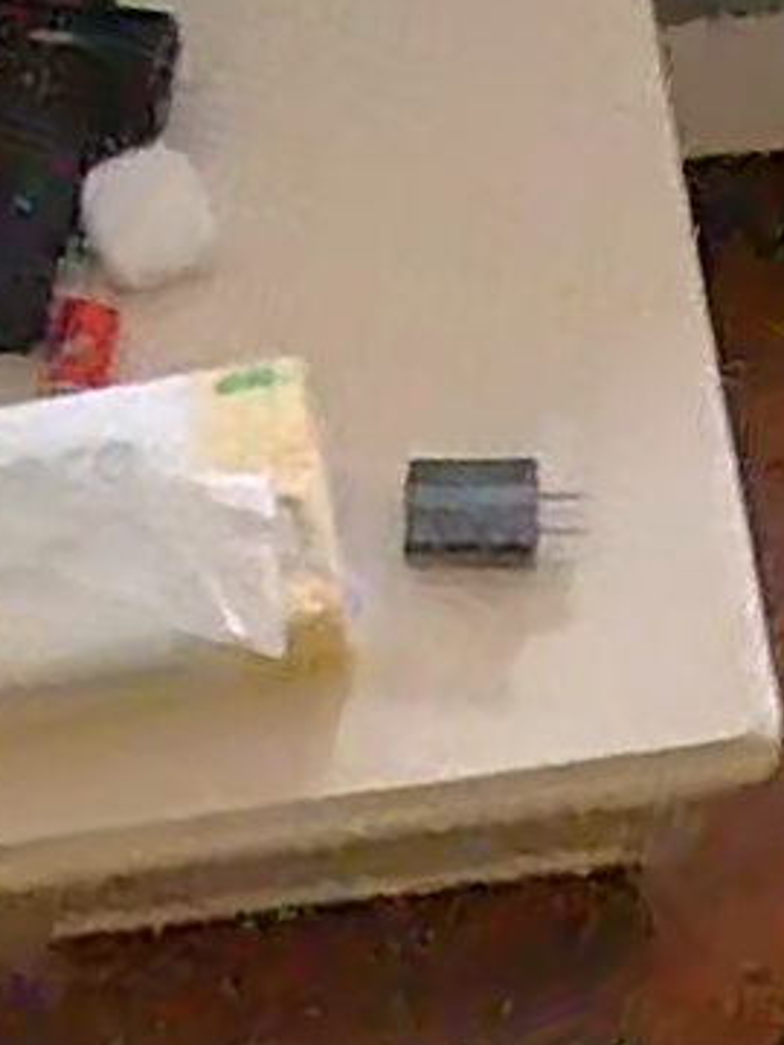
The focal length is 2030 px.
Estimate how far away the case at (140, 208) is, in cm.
77.6
